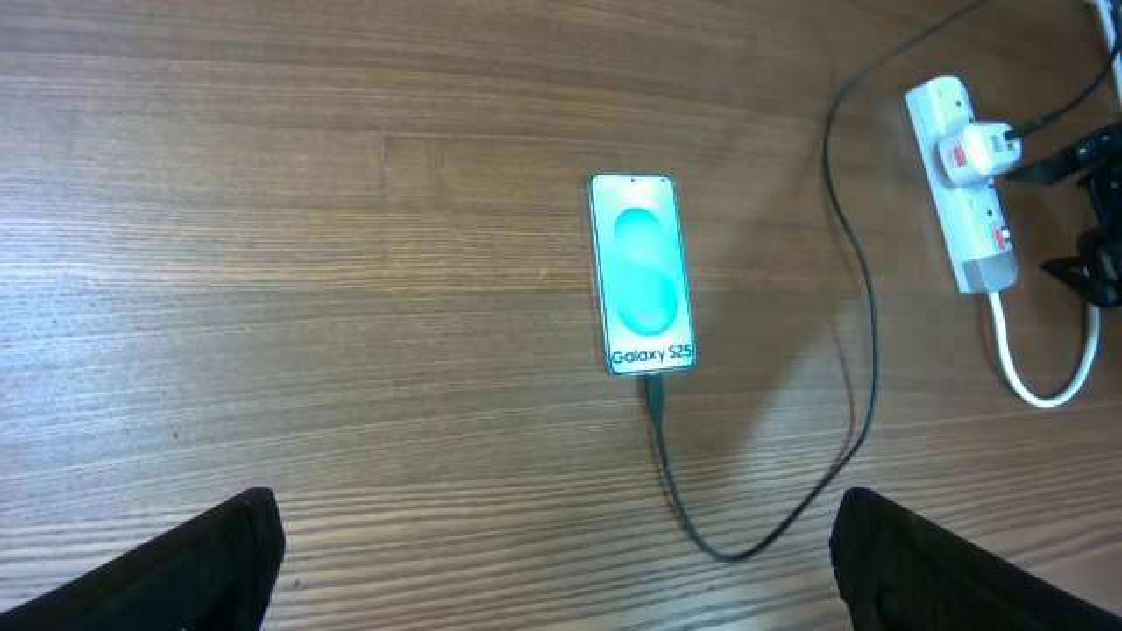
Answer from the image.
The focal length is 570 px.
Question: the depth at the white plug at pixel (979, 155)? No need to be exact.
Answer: Depth: 19 inches.

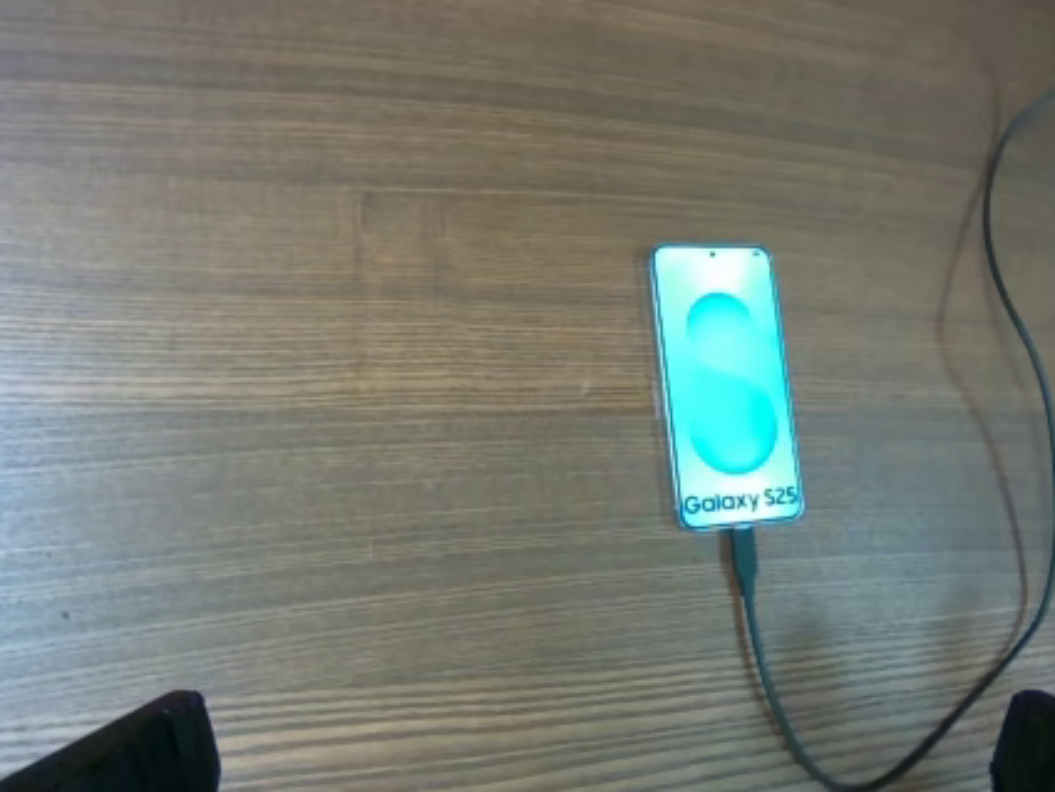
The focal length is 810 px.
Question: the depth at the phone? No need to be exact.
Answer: Depth: 16 inches.

